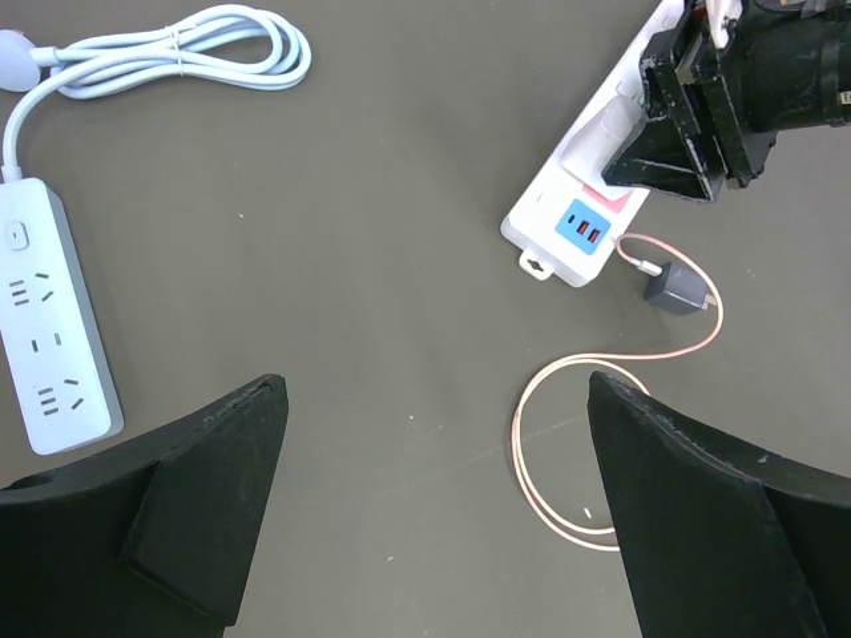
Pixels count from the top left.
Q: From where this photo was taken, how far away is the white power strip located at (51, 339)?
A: 31.2 centimeters
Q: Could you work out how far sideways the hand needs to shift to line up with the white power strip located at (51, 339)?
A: 23.4 centimeters left
